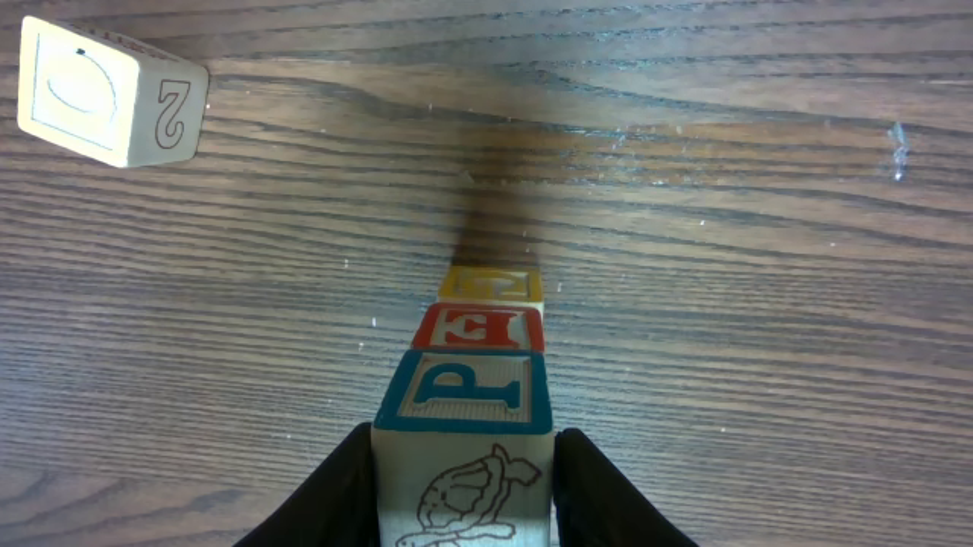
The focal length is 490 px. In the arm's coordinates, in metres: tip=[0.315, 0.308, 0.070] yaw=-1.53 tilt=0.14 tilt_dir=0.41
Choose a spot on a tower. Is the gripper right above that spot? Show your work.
Tower: at (478, 325)
Where the gripper would land: (481, 452)
Error right in the picture ≈ -0.002 m
Error up in the picture ≈ 0.013 m
Picture right, in the arm's axes = (cos(yaw), sin(yaw)) = (cos(-1.53), sin(-1.53)) = (0.041, -0.999)
Picture up, in the arm's axes = (-sin(yaw), cos(yaw)) = (0.999, 0.041)
Move = error right · picture right + error up · picture up = -0.002 · (0.041, -0.999) + 0.013 · (0.999, 0.041) = (0.013, 0.003) m
Goal = tip + move = (0.315, 0.308) + (0.013, 0.003) = (0.328, 0.311) m
Length of the move = √(0.013² + 0.003²) = 0.013 m
Lined up (within 0.02 m)? 0.013 < 0.02, so yes
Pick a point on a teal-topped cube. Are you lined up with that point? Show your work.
Teal-topped cube: at (461, 389)
Where the gripper would land: (481, 452)
Error right in the picture ≈ -0.003 m
Error up in the picture ≈ 0.013 m
Picture right, in the arm's axes = (cos(yaw), sin(yaw)) = (cos(-1.53), sin(-1.53)) = (0.041, -0.999)
Picture up, in the arm's axes = (-sin(yaw), cos(yaw)) = (0.999, 0.041)
Move = error right · picture right + error up · picture up = -0.003 · (0.041, -0.999) + 0.013 · (0.999, 0.041) = (0.013, 0.004) m
Goal = tip + move = (0.315, 0.308) + (0.013, 0.004) = (0.328, 0.312) m
Length of the move = √(0.013² + 0.004²) = 0.014 m
Lined up (within 0.02 m)? 0.014 < 0.02, so yes
